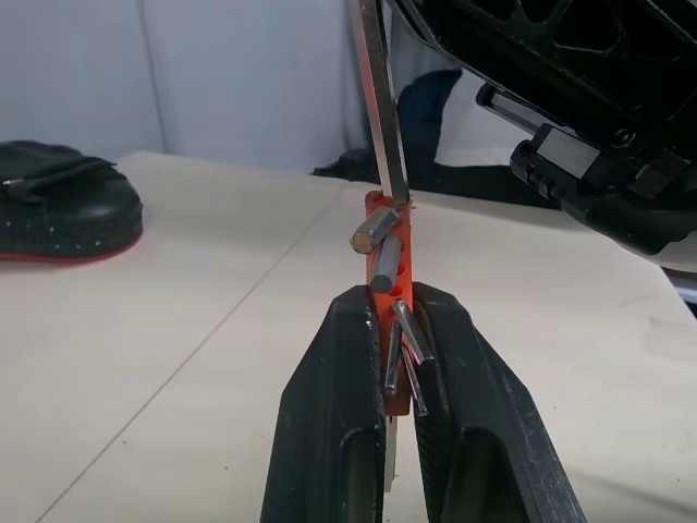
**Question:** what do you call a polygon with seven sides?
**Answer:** a heptagon

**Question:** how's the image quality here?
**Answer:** it's bright enough to see things clearly, though the picture looks a bit soft.

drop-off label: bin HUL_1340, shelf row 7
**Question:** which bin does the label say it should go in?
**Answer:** it should go in bin HUL_1340.

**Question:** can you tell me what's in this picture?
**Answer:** a black gripper is holding an orange-red holder with metal hex keys over a pale tabletop, with a black and red object off to the left and a black piece of equipment at the upper right.

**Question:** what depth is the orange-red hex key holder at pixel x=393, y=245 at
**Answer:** 8.6cm

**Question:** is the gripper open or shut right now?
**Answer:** it's closed around something, with its jaws pinching what's between them.

